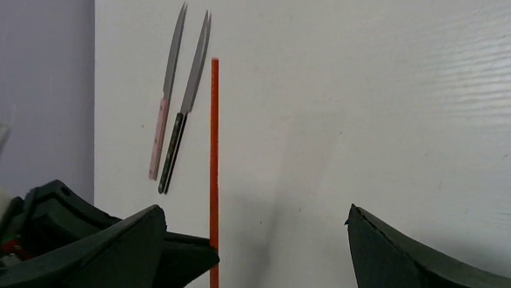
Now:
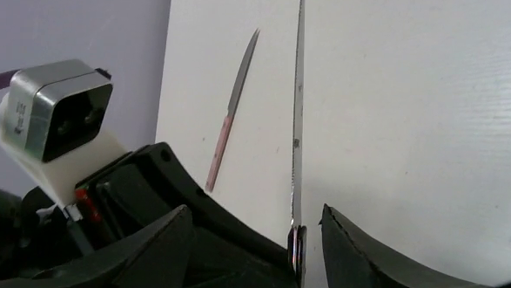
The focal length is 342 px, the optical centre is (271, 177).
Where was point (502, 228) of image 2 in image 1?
[432, 175]
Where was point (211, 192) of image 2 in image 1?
[156, 181]
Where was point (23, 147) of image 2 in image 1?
moved
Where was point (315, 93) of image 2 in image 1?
[247, 64]
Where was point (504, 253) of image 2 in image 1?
[436, 200]
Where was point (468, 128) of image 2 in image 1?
[394, 80]
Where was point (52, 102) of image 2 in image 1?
out of view
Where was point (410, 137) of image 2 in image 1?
[341, 97]
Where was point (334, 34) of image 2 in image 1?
[260, 0]
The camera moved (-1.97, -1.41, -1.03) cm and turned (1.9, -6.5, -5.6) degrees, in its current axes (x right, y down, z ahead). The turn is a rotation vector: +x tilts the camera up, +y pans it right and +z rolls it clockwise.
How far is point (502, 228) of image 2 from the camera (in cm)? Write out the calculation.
Match in image 1: (432, 175)
Lens distortion: small
Corrected for the turn = (432, 175) rotated by (-1.9, 6.5, 5.6) degrees = (481, 205)
Shift in y = 205 − 228 = -23 px
Pixels from centre = 205 − 177 = 28 px
Depth = (focal length × move down − pixels from centre × move ahead) / shift = (342 × (-1.41) − 28 × (-1.03)) / (-23) = (-482.22 − (-28.84)) / (-23) = -453.38 / (-23) = 19.7 cm
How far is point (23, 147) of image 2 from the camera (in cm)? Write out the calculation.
Match in image 1: it moved, so can't triangulate
Estimated depth ≈ 16.3 cm
